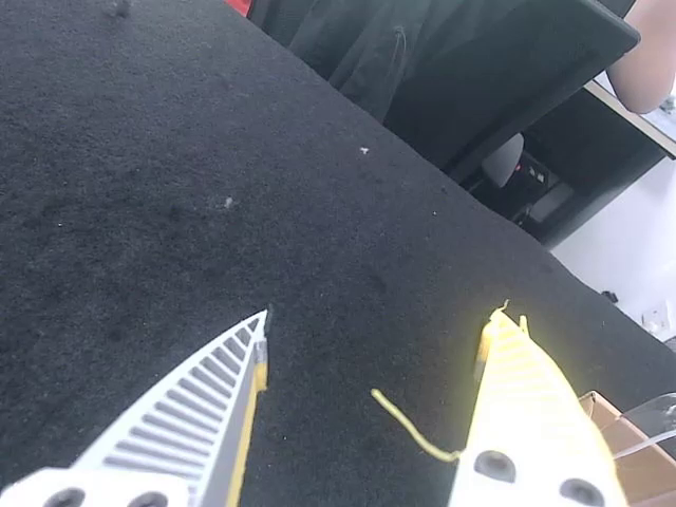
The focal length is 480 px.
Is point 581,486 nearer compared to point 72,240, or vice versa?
point 581,486

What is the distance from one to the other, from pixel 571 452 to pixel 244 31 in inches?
16.49

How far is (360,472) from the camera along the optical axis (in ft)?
0.668

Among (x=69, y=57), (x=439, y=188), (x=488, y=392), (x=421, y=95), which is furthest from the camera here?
(x=421, y=95)

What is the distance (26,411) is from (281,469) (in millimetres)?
93

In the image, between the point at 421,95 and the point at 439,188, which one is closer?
the point at 439,188

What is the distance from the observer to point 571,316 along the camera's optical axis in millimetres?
365

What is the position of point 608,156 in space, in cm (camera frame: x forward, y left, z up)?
(147.6, -86.6, 27.6)

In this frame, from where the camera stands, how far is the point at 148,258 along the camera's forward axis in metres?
0.222

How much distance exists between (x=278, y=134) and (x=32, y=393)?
22.7cm

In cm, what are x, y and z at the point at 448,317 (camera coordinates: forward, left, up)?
(29.7, -7.6, -4.3)

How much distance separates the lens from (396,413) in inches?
9.13

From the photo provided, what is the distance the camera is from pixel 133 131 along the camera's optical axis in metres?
0.272

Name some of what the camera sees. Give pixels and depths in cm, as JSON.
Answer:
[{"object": "box", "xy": [623, 424], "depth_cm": 20.9}]

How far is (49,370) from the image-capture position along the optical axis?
6.77 inches

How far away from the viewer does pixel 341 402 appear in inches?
8.70

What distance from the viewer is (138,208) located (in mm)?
238

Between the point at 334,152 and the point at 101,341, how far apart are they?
0.732 feet
